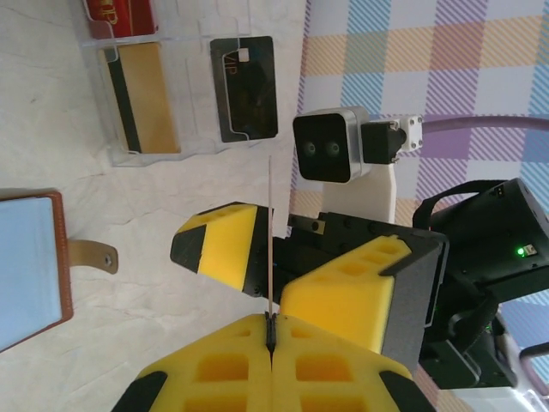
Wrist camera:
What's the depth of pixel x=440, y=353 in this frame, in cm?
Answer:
about 24.2 cm
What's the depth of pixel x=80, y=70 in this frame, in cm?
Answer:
about 26.0 cm
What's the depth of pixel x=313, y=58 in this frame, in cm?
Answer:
about 77.5 cm
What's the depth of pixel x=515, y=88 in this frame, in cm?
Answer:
about 63.0 cm
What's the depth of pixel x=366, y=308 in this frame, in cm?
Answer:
about 11.8 cm
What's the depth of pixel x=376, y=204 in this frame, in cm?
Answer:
about 19.5 cm
